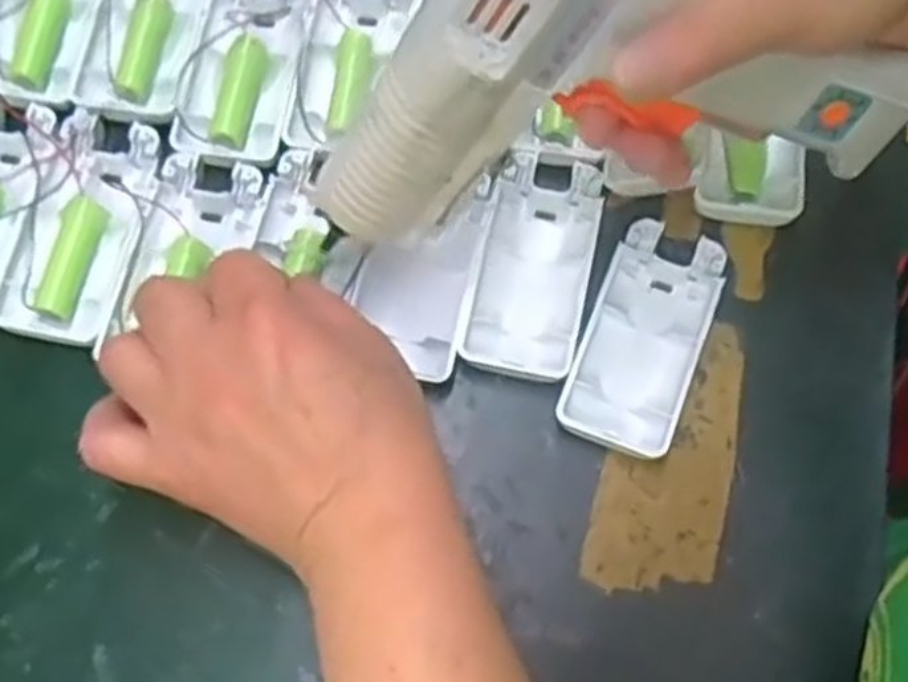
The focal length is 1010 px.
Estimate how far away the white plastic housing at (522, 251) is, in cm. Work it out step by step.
Endpoints: (563, 155), (510, 375)
Physical size ≈ 9.3 cm
Size in the image = √((563 - 510)² + (375 - 155)²) = 226 px
Distance from the camera = focal length × physical size / size in the image = 1010 × 9.3 / 226 = 41.6 cm
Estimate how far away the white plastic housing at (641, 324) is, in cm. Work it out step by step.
Endpoints: (707, 237), (628, 455)
Physical size ≈ 9.4 cm
Size in the image = √((707 - 628)² + (455 - 237)²) = 232 px
Distance from the camera = focal length × physical size / size in the image = 1010 × 9.4 / 232 = 40.9 cm
